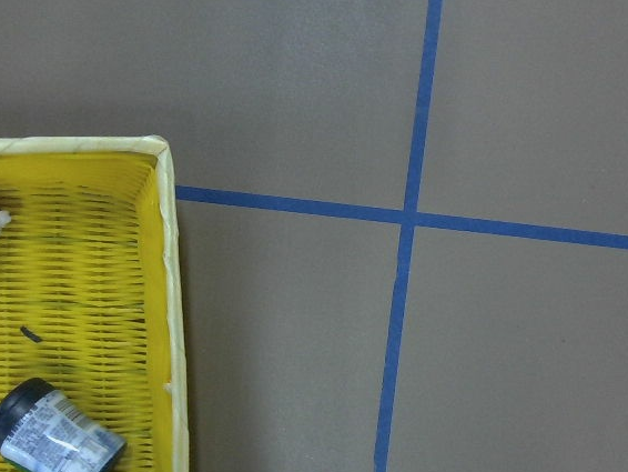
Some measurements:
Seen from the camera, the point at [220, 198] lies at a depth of 14.6 inches.
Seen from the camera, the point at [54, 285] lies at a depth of 14.2 inches.
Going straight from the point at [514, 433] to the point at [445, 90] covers 10.2 inches.
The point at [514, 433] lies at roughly 14.9 inches from the camera.
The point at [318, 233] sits 14.7 inches from the camera.
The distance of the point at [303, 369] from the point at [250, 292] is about 2.7 inches.
